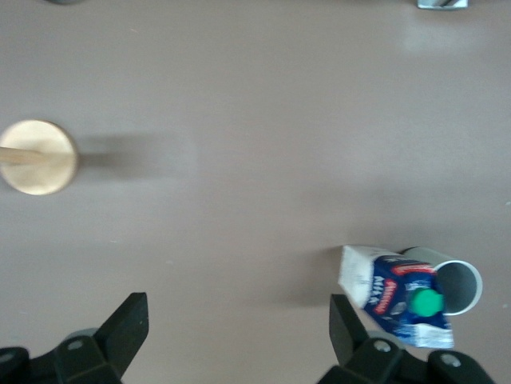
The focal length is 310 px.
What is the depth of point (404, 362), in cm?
10.1
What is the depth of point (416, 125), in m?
0.531
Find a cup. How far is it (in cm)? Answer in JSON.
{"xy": [458, 278], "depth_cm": 49.0}
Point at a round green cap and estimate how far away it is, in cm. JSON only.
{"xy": [426, 303], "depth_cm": 34.7}
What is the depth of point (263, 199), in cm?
53.6
